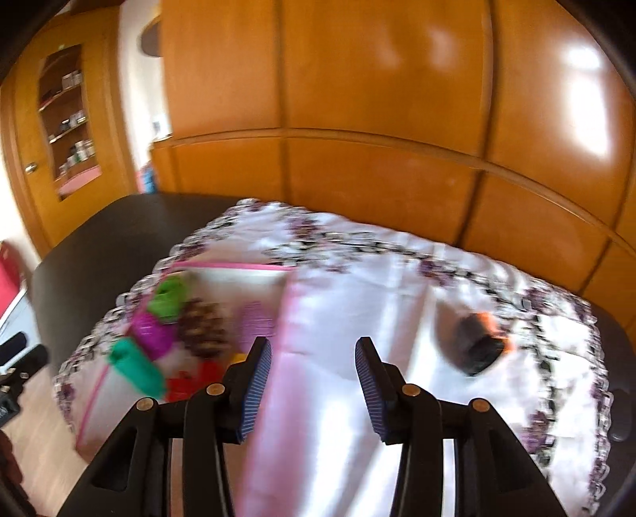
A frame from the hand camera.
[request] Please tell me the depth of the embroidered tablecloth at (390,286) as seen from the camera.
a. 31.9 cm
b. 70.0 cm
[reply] a
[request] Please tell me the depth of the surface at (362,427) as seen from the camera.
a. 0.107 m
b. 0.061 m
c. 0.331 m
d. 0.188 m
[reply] d
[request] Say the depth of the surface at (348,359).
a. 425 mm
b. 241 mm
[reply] b
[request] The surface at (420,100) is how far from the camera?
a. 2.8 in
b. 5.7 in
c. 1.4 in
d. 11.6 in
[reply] d
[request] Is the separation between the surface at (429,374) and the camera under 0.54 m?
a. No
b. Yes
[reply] b
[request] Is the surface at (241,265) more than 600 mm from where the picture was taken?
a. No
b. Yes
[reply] a
